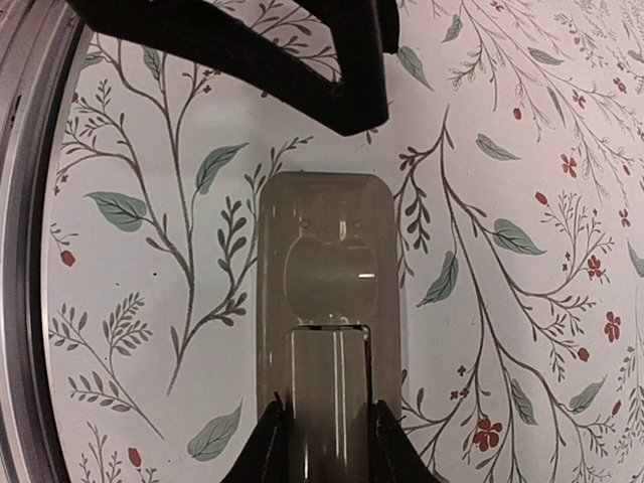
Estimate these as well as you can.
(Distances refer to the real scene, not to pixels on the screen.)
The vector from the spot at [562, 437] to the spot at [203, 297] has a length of 18.0 cm.
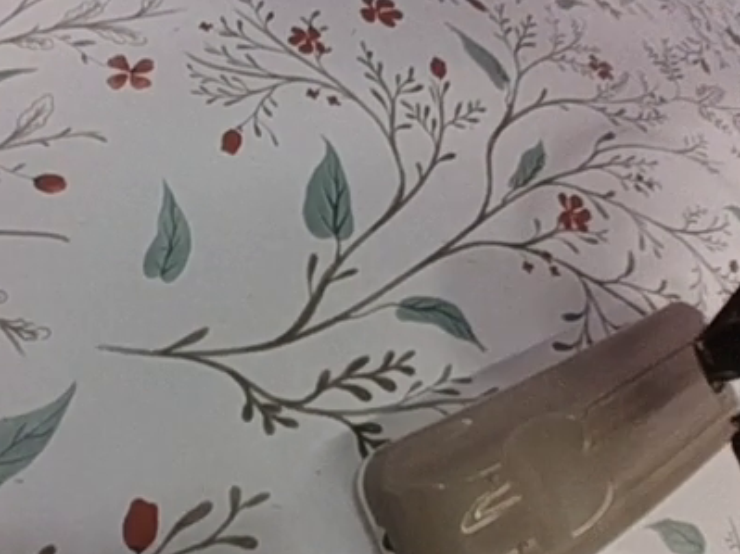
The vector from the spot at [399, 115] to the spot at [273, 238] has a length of 6.3 cm.
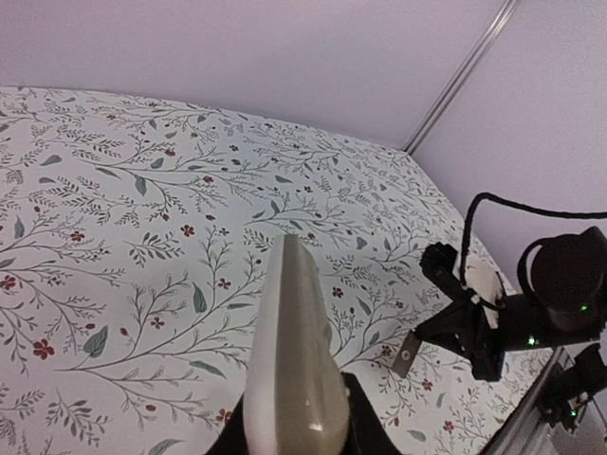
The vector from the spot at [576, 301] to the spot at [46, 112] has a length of 65.4 cm.
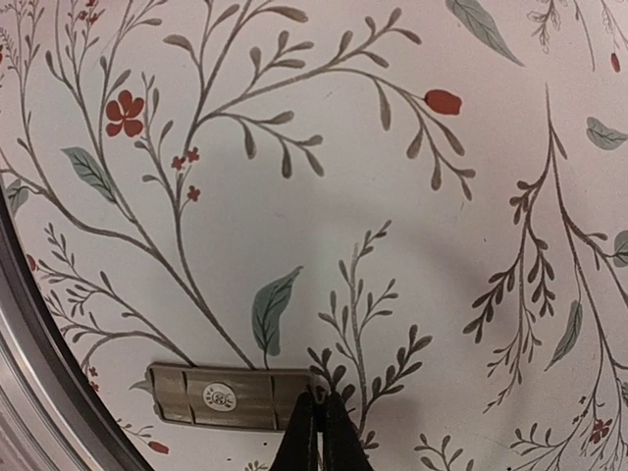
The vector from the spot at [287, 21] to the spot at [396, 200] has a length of 6.2 cm.
